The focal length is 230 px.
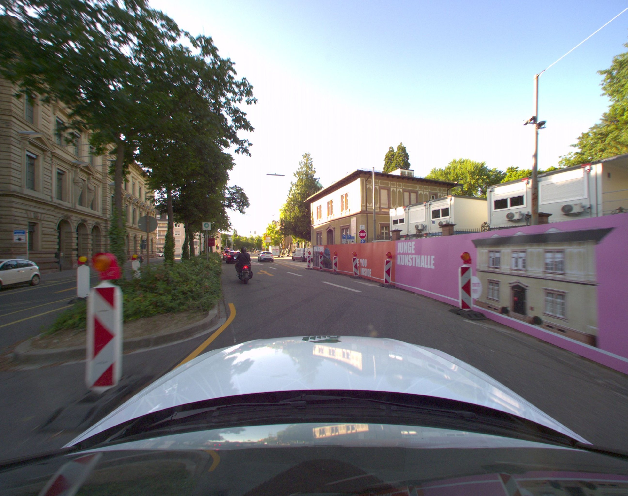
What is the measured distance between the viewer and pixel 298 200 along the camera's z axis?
43079 mm

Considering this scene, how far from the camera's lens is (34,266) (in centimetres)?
1300

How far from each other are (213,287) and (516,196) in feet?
57.1

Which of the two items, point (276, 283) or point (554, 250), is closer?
point (554, 250)

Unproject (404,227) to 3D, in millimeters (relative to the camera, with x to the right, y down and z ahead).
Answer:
(8391, -1818, 23006)

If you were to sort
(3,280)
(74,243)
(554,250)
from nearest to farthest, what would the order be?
(554,250) → (3,280) → (74,243)

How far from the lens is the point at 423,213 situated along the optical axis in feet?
68.2

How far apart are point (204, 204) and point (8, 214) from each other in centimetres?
1238

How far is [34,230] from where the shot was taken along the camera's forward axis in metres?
18.0

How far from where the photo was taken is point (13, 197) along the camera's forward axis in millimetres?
15925

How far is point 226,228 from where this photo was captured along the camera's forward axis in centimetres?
3750

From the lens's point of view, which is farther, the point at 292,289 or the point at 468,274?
the point at 292,289

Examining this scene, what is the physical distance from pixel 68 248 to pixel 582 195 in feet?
127

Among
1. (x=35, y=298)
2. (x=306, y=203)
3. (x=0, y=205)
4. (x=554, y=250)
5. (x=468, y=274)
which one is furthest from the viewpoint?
(x=306, y=203)

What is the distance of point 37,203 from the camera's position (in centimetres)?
1804

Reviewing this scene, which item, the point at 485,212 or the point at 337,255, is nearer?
the point at 337,255

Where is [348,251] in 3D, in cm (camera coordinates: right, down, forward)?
(191, 28, 1505)

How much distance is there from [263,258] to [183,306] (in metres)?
26.3

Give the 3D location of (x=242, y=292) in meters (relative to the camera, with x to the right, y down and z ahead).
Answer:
(-2.70, 1.60, 8.32)

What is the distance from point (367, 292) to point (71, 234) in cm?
2904

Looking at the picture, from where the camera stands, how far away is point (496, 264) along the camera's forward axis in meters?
5.10

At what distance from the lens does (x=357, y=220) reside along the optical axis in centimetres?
2746

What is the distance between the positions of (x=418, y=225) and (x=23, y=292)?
24.3m
